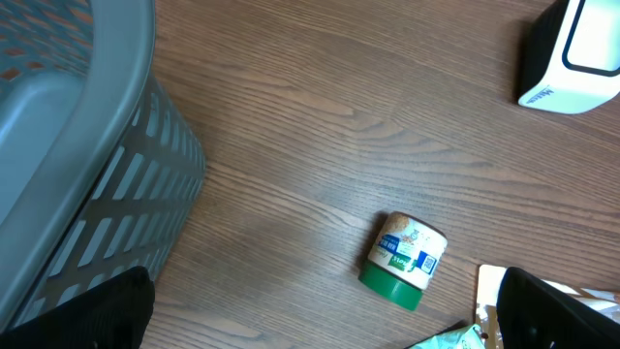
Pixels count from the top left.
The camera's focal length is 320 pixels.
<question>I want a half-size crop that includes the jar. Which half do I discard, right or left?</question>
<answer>left</answer>
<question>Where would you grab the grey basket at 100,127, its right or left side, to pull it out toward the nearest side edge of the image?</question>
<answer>left</answer>
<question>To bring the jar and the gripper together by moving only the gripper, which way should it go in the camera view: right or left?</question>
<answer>right</answer>
